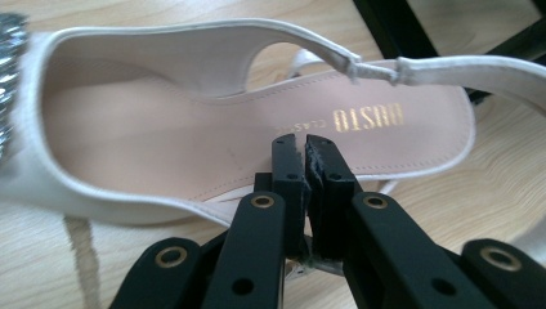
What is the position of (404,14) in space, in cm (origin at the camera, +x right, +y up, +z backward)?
(10.4, 10.9, -21.7)

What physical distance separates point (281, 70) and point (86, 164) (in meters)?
0.120

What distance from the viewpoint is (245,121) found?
15.3 cm

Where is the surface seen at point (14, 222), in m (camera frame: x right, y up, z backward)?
(-0.108, -0.029, -0.117)

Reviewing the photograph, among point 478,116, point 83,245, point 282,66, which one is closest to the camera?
point 83,245

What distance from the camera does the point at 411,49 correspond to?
0.206 metres

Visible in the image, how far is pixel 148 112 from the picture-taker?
5.52 inches

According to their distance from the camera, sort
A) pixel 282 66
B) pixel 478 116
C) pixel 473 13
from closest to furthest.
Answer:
pixel 282 66, pixel 478 116, pixel 473 13

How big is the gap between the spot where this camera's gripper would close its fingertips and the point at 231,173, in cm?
4.4

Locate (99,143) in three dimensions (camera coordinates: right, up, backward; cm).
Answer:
(-7.9, 0.5, -12.7)

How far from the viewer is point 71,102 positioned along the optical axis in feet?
0.416

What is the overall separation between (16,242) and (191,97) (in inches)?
3.88

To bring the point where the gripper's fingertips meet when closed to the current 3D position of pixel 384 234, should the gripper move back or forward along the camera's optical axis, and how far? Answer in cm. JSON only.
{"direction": "back", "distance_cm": 5.0}

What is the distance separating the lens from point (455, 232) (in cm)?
18.3

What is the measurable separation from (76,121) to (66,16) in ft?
0.222

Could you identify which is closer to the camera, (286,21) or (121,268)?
(121,268)

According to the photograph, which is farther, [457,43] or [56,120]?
[457,43]

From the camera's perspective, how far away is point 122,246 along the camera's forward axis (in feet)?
0.411

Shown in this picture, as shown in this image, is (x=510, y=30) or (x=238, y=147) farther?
(x=510, y=30)

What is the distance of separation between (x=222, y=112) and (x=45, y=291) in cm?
11.0

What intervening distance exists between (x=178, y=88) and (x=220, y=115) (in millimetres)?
26

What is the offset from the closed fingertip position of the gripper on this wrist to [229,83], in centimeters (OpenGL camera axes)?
(-3.3, 4.5, -3.7)

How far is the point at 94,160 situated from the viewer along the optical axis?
12.4 cm

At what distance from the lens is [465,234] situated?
18.5cm

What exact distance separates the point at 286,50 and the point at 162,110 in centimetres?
9.1

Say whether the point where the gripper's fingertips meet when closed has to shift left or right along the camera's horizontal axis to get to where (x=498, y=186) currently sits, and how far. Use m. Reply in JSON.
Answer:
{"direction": "right", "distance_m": 0.160}

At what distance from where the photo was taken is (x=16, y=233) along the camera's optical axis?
0.116 meters
